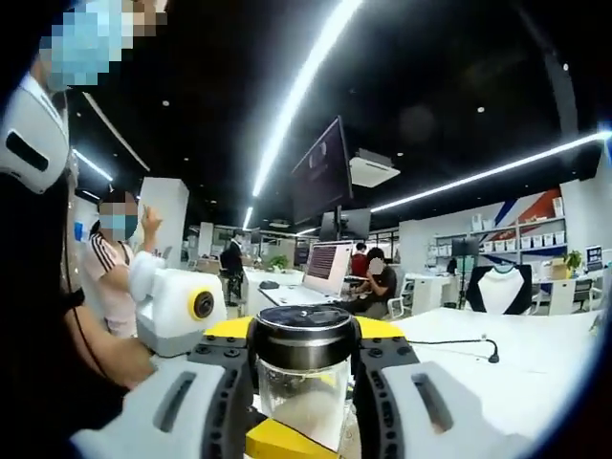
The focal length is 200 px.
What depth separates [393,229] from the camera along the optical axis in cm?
556.1

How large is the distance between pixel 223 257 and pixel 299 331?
3.86 meters

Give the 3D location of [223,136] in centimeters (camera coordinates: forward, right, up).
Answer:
(269.1, -122.8, 141.9)

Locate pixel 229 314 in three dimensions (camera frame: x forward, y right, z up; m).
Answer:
(2.840, -1.177, -1.357)

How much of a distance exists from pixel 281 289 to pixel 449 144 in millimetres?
3063

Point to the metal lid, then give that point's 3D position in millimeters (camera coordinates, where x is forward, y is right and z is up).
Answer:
(305,335), at (80, 1, -47)

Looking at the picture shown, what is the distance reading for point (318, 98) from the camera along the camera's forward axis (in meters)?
1.94

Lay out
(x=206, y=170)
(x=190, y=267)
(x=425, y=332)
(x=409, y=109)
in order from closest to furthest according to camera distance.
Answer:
(x=425, y=332)
(x=409, y=109)
(x=206, y=170)
(x=190, y=267)

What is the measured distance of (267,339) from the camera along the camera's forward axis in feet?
0.27

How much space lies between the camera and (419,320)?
74.9cm

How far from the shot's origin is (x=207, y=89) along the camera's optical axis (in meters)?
1.70

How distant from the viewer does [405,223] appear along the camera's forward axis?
5.52 metres

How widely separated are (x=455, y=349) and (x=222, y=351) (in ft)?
2.21

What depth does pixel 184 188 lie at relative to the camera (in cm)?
457.4

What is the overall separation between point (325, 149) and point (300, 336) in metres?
0.83

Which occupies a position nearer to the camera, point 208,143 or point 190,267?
point 208,143

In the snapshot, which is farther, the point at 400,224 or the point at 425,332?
the point at 400,224

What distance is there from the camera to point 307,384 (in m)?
0.08
